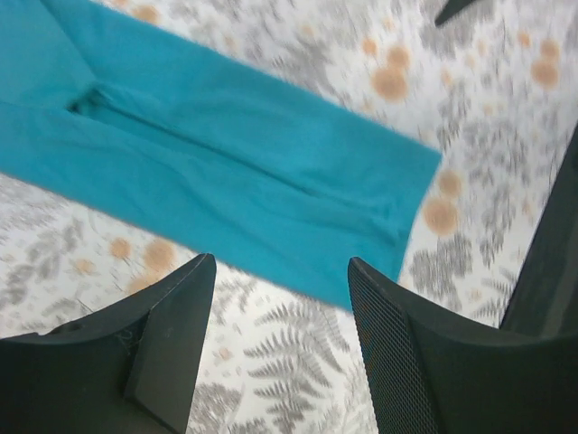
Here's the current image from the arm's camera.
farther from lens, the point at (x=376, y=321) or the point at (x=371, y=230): the point at (x=371, y=230)
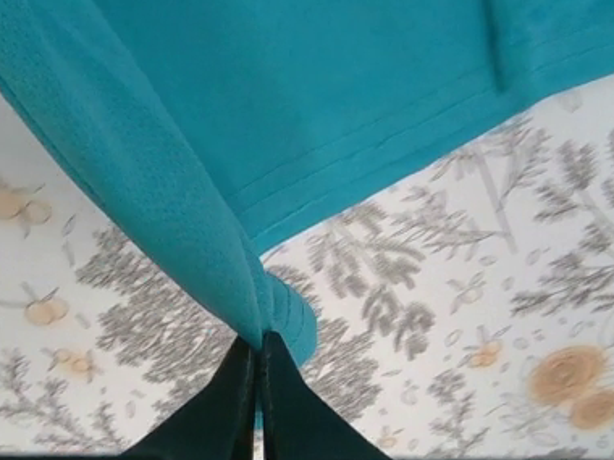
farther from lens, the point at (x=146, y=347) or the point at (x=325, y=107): the point at (x=146, y=347)
